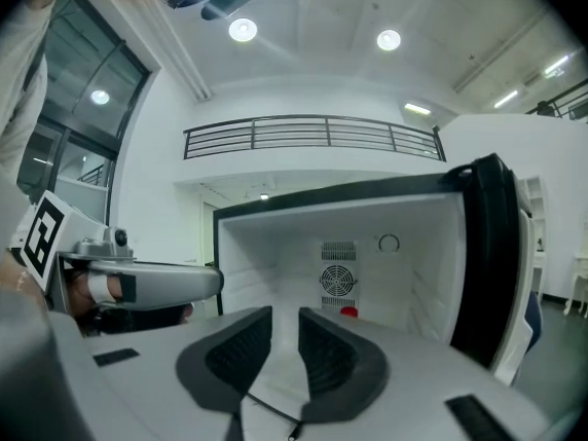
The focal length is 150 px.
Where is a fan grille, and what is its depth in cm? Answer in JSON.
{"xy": [338, 282], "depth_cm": 35.9}
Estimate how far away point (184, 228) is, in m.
3.133
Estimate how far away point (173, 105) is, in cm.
226.5
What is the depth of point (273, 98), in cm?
289.6
